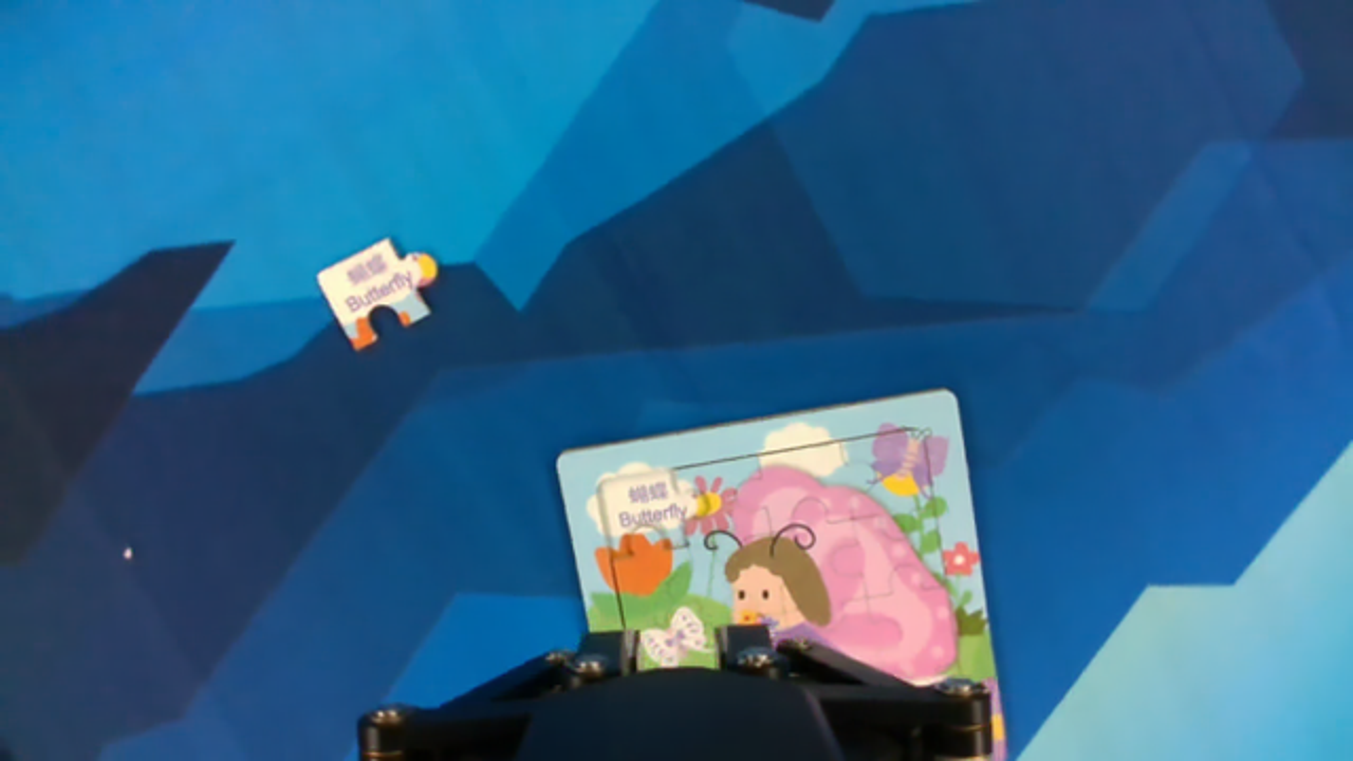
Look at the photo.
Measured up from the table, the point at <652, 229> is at 0.000 metres.
